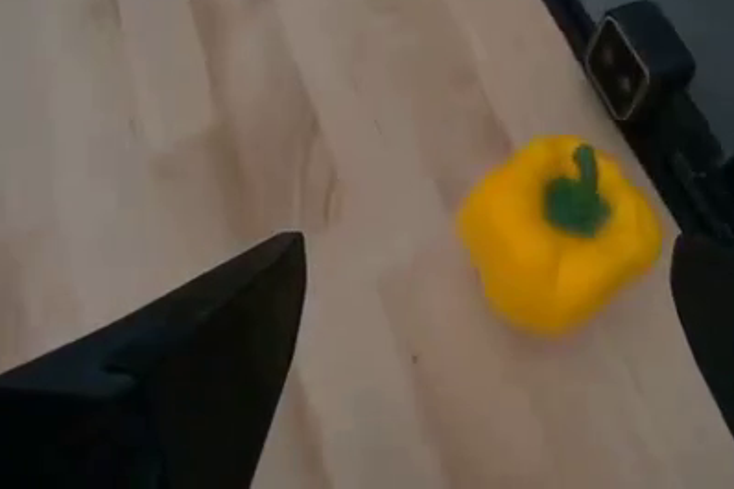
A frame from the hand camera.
From where this photo was taken, how far away is the yellow pepper?
About 22.2 cm from the camera.
Judging by the image, how wide do you think the yellow pepper is?
6.9 cm, roughly.
